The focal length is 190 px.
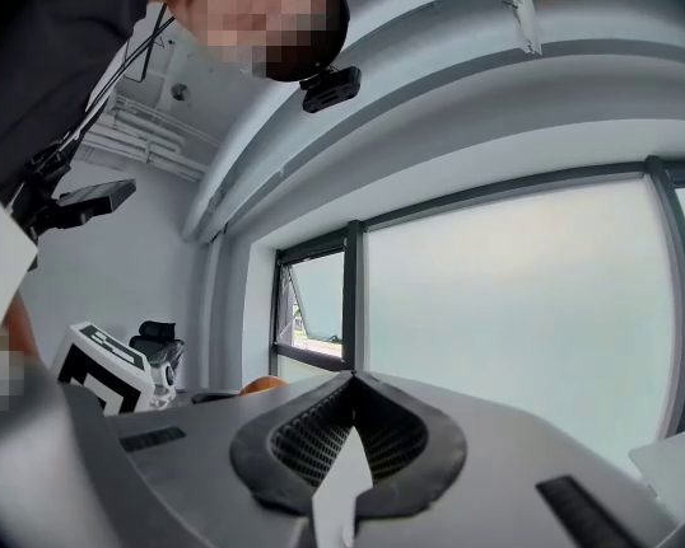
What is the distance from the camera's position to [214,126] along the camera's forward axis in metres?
1.657

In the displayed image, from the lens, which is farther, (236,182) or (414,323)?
(236,182)

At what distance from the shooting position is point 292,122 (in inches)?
26.93

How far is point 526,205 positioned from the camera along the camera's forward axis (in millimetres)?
609

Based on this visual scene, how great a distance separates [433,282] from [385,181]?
0.516 meters

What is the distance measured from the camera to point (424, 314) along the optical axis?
0.868m

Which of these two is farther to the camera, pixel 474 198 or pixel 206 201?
pixel 206 201

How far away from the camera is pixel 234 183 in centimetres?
111.0

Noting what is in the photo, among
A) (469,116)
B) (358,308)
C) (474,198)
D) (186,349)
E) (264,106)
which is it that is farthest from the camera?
(186,349)

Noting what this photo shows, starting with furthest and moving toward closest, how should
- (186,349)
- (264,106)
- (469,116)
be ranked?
1. (186,349)
2. (264,106)
3. (469,116)

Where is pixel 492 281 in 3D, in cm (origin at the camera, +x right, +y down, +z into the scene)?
(63.3, 3.2, 68.7)

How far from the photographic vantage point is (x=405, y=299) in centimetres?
94.4

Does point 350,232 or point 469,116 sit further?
point 350,232

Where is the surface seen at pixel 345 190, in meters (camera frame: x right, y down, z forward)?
(0.012, -0.393, 0.859)

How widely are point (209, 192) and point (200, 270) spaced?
49.11 inches

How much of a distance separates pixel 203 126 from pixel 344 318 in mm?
2575

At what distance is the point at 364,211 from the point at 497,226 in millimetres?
658

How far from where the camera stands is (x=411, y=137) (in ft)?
2.147

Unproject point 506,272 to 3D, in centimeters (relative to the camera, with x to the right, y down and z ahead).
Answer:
(68.2, -0.6, 65.2)

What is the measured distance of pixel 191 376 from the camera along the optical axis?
173.4 centimetres

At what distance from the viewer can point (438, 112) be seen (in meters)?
0.581

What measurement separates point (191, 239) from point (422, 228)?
2393mm

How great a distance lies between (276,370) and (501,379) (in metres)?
1.574
